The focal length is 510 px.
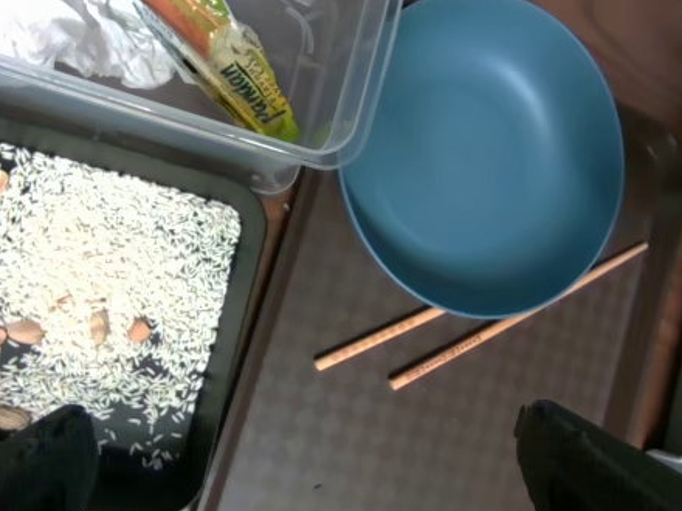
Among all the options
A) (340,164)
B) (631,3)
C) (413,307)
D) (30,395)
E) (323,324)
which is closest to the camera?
(340,164)

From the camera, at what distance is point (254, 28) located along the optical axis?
0.308m

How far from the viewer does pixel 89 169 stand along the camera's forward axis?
0.280 metres

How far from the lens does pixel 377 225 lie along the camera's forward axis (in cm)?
33.5

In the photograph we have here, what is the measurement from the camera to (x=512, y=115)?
37.0cm

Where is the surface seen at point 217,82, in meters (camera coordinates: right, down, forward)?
(-0.069, -0.096, 0.276)

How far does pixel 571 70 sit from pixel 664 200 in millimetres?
155

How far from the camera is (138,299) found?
0.289 m

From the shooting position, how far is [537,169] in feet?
1.227

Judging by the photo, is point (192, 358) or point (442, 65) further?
point (442, 65)

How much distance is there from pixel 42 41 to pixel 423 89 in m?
0.234

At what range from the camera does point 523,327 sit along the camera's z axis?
1.249ft

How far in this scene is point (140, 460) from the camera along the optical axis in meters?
0.290

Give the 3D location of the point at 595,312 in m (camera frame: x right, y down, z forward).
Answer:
(0.196, 0.044, 0.403)

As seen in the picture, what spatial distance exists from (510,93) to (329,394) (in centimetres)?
24.4

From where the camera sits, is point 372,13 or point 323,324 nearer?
point 372,13

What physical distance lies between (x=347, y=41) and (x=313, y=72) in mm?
57

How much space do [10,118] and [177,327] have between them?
15.0cm

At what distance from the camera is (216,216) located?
0.999 feet

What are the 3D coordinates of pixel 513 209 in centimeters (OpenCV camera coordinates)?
(12.3, -3.3, 37.3)

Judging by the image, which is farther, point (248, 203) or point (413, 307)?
point (413, 307)

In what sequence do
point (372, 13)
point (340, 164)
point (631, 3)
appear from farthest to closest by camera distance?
point (631, 3)
point (372, 13)
point (340, 164)

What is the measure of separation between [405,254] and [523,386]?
0.138 meters
